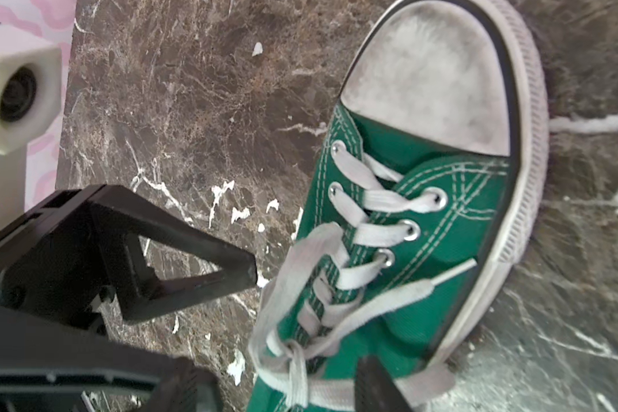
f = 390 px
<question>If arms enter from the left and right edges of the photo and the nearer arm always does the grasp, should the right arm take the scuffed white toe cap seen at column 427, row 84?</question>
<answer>yes</answer>
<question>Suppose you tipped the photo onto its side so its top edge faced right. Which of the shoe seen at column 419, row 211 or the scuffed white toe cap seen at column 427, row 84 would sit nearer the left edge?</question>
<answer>the shoe</answer>
